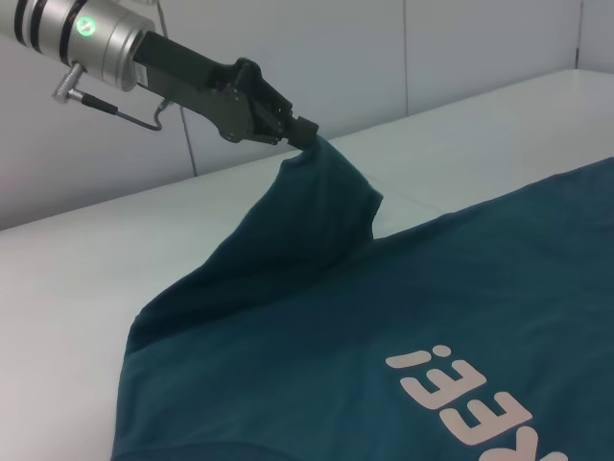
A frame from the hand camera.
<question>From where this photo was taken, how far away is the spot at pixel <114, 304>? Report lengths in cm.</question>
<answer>55.3</answer>
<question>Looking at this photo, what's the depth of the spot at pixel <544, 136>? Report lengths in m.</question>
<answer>0.832</answer>
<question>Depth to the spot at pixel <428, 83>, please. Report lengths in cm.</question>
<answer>99.1</answer>
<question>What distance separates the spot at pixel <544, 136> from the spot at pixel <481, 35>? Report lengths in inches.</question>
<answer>10.3</answer>
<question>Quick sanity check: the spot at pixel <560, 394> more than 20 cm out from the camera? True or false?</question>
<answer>true</answer>
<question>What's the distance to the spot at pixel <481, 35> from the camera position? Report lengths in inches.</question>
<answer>39.3</answer>
